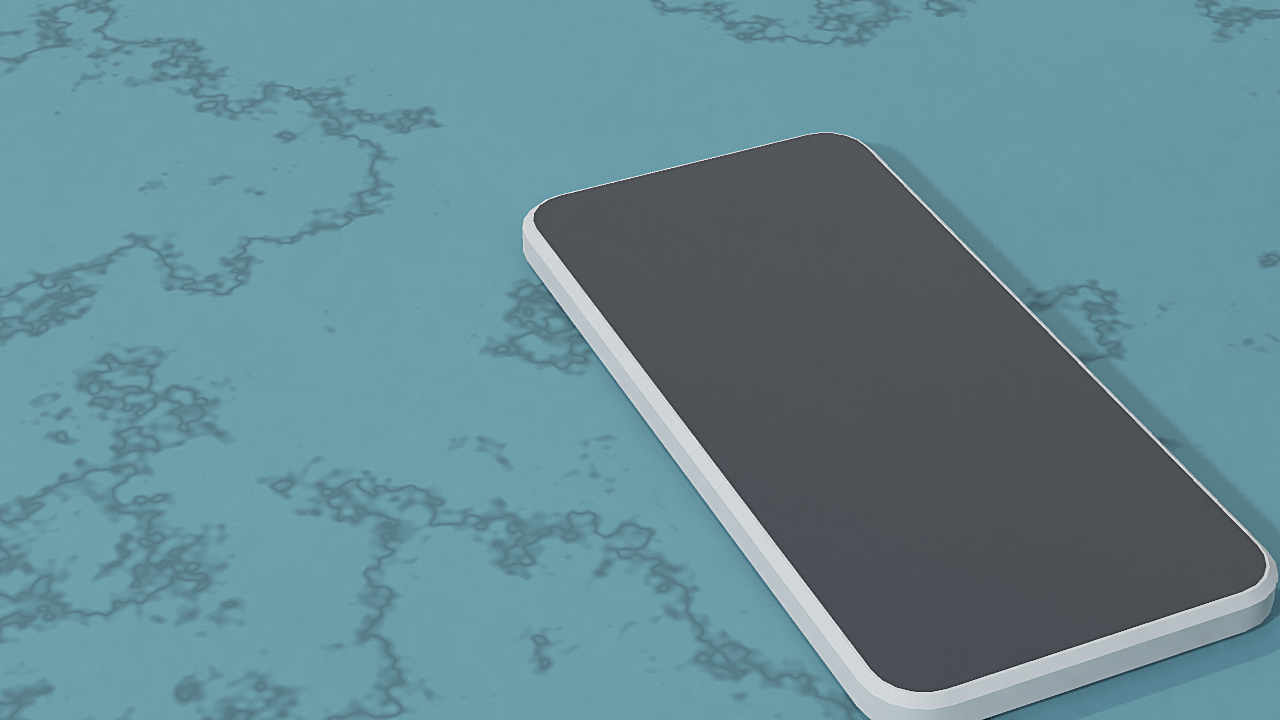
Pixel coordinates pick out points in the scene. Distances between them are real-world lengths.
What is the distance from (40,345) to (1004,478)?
0.171 metres

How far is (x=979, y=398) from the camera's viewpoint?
44.0cm

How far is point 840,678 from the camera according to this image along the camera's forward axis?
394 mm

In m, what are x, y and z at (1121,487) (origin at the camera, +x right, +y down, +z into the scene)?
(0.077, 0.020, 0.421)

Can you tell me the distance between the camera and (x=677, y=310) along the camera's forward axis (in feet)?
1.511

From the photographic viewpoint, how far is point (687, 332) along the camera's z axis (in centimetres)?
45.5

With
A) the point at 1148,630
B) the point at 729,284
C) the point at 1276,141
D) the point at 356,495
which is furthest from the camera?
the point at 1276,141

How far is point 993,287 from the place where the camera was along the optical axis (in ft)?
1.528

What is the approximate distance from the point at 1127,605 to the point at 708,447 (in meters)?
0.073

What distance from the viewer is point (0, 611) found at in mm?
411

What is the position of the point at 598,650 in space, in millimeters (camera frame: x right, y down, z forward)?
(-6, 44, 403)

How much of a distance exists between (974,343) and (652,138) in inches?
3.83

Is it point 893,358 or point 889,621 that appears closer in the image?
point 889,621

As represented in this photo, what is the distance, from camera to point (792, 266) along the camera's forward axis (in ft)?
1.546

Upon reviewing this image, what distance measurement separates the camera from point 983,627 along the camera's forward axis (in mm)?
395

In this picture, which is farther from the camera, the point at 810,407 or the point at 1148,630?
the point at 810,407

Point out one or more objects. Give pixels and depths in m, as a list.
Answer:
- phone (893, 432): 0.433 m

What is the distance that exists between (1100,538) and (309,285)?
155 millimetres
